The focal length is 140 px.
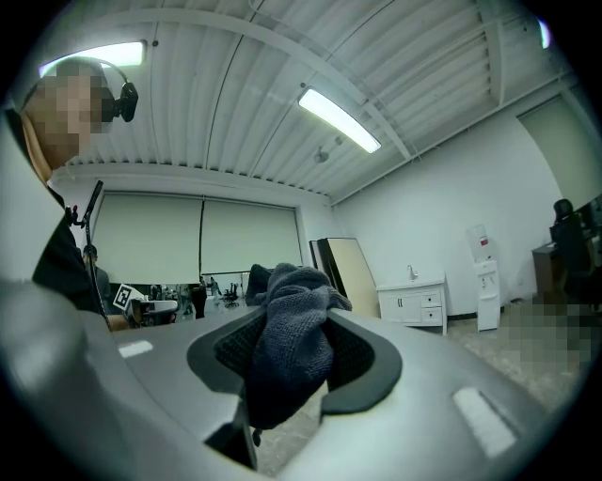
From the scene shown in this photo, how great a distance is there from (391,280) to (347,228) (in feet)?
4.912

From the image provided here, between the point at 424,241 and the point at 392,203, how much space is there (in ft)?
3.020

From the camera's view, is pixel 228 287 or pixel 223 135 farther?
pixel 228 287

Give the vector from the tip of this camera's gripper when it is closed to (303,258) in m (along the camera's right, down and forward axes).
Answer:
(0.135, 0.361, 2.724)

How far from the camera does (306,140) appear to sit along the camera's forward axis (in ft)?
5.806

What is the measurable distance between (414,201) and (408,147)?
94.3 centimetres

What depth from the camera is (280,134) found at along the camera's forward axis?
1.627 m

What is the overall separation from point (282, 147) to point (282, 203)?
1.175m

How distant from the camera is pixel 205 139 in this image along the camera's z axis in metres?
1.427

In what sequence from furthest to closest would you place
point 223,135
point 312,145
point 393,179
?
point 393,179 > point 312,145 > point 223,135

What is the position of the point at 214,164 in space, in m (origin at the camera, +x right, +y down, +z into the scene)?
(-1.281, -1.150, 1.904)

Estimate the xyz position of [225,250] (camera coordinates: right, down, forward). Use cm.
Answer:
(-112.7, 19.1, 209.9)

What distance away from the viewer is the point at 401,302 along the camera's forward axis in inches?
69.60

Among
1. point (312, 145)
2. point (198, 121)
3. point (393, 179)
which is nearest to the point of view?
point (198, 121)

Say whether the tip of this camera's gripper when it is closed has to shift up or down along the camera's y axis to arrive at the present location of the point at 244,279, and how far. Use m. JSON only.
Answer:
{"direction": "down", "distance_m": 0.610}

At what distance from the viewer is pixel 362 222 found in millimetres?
2937

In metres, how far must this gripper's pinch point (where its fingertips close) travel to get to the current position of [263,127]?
2.023

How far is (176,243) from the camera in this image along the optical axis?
5.681 ft

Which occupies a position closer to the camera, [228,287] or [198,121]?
[198,121]

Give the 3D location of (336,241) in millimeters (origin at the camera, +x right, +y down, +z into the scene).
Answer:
(742, 69, 2629)

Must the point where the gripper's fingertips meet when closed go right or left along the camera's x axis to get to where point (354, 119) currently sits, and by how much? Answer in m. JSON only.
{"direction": "right", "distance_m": 0.577}

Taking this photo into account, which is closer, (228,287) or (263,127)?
(263,127)

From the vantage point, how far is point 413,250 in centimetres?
205.5

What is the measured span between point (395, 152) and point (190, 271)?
12.815 ft

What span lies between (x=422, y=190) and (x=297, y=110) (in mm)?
2324

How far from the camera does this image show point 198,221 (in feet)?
6.483

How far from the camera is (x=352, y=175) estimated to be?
8.839 feet
